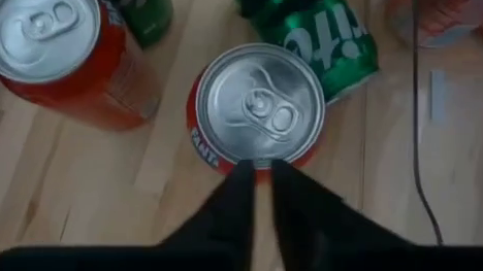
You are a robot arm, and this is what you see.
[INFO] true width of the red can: 0.058 m.
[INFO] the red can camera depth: 0.139 m.
